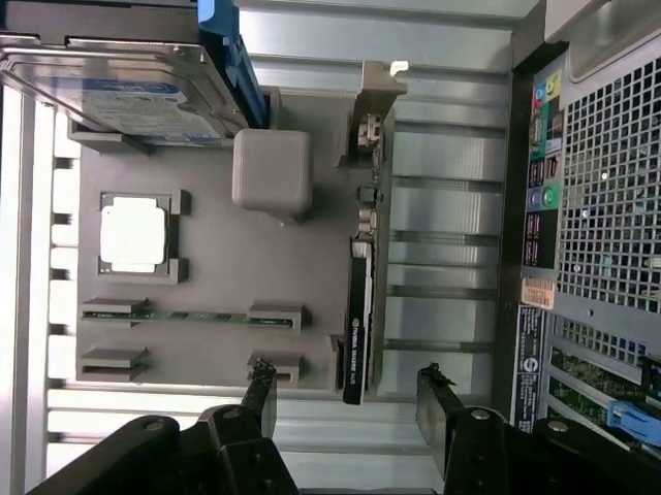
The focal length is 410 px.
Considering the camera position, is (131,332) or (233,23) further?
(131,332)

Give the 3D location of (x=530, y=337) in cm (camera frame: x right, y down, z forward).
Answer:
(14.1, 6.0, 28.3)

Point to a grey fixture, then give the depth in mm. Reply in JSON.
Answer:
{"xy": [207, 279], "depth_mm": 287}

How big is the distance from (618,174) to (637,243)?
0.036 metres

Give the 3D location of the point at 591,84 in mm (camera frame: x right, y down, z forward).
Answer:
(142, -92, 218)

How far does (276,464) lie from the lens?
79mm

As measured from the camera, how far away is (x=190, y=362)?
0.939 ft

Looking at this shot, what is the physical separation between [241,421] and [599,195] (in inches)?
8.17

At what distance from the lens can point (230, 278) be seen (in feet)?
0.945

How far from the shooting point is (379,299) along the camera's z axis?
286 mm

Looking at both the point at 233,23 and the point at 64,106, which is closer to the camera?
the point at 233,23

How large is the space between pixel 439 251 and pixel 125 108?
0.218m

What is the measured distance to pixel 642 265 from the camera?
0.178m

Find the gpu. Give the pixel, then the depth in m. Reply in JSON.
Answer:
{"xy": [358, 308], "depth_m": 0.215}

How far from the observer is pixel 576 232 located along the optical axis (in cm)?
22.8

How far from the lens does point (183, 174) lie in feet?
0.928

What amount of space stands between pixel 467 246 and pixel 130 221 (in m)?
0.236

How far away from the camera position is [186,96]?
18.0 cm
